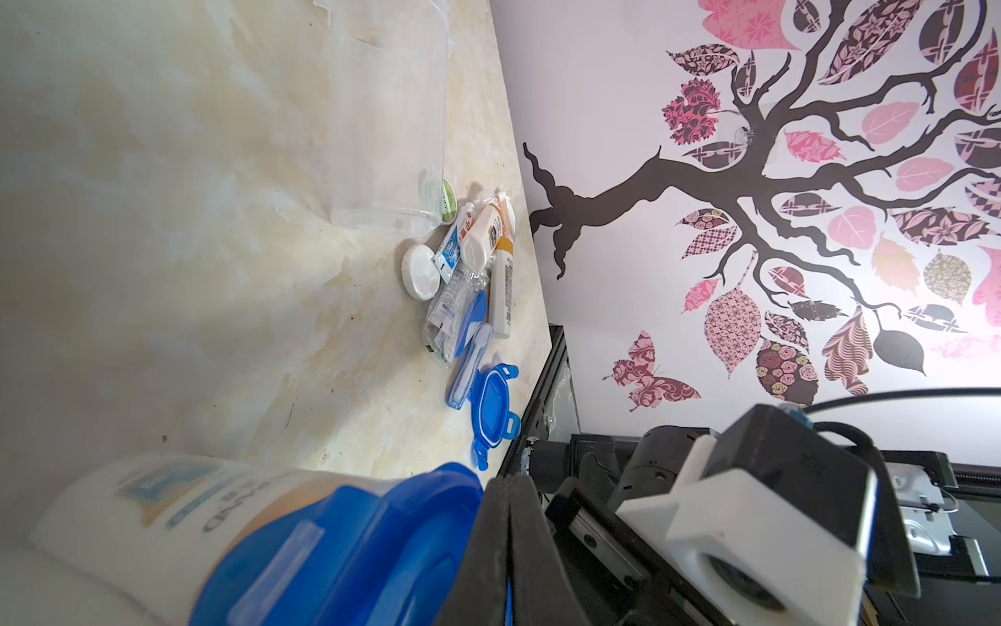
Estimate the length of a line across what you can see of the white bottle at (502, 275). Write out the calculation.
Physical size ≈ 12.4 cm
Opposite edges: (499, 337), (505, 237)
Size in the image = √((505 - 499)² + (337 - 237)²) = 100 px
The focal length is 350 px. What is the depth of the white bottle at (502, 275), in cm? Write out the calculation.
Depth = focal length × physical size / size in the image = 350 × 12.4 / 100 = 43.4 cm
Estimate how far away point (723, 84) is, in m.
0.534
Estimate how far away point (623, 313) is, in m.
0.719
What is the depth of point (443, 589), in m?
0.096
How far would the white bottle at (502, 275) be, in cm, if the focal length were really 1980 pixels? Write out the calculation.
Depth = focal length × physical size / size in the image = 1980 × 12.4 / 100 = 245.5 cm
